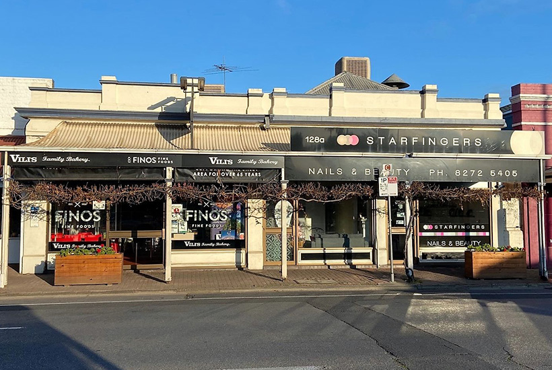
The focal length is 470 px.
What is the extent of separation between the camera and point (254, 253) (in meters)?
14.7

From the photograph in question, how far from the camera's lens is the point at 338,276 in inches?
527

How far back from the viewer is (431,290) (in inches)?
460

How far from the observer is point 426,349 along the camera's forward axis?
6.29 meters

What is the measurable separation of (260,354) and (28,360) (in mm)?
2916

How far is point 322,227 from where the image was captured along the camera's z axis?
15.6 m

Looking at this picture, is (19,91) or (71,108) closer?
(71,108)

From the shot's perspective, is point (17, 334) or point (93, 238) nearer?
point (17, 334)

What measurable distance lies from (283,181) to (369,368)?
7.65m

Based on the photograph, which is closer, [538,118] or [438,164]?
[438,164]

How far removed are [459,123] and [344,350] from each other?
11.7 m

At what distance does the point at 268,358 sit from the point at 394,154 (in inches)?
337

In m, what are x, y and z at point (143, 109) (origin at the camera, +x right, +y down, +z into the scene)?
(-4.27, -2.42, 15.05)

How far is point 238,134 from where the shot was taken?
1486 cm

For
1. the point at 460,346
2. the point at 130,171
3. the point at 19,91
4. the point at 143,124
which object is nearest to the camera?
the point at 460,346

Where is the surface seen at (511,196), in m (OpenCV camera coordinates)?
(7.00, 0.33, 13.84)

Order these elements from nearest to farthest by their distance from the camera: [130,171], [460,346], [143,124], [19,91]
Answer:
[460,346]
[130,171]
[143,124]
[19,91]

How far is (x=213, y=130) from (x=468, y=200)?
8320 mm

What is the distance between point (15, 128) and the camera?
54.0ft

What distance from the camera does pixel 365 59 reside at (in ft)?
90.0

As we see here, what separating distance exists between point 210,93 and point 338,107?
14.1ft

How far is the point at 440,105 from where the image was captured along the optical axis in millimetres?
16219

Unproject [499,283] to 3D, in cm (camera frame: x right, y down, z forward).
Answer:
(592, 262, 1238)
